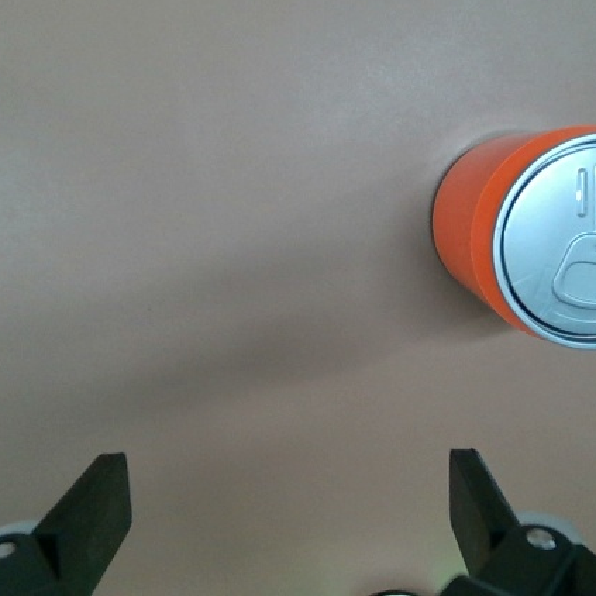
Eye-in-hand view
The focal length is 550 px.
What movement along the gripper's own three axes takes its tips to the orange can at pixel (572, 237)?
right: 19.9 cm, up: 4.8 cm, forward: 25.1 cm
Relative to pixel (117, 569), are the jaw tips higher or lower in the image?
higher
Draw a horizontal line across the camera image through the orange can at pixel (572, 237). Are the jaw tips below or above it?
below
